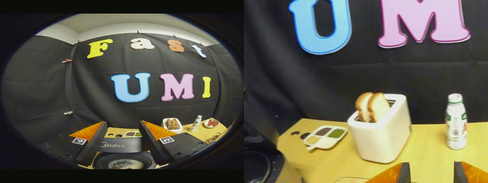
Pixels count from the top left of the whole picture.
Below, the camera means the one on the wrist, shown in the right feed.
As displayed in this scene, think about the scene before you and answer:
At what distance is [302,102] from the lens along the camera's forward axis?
97.3 cm

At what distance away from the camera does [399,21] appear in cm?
72.2

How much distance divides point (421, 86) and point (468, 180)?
2.343 ft

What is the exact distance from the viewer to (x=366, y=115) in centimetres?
56.7

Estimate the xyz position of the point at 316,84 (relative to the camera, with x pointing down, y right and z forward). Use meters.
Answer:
(-0.032, -0.239, 0.917)

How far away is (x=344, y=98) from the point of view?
906 mm

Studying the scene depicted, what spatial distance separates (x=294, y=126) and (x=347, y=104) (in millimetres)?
309

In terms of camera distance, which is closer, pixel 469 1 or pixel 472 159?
pixel 472 159

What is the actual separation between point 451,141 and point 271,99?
3.069 feet

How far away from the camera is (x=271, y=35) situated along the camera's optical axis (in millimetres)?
887

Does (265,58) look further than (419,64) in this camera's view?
Yes

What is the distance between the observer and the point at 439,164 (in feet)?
1.688

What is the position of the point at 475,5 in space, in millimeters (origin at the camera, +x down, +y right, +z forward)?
(-379, 397, 595)

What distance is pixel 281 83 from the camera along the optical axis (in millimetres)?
964

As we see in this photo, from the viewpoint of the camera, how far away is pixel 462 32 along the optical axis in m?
0.655

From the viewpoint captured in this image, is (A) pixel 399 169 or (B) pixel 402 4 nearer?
(A) pixel 399 169

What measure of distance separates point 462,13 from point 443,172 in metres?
0.643

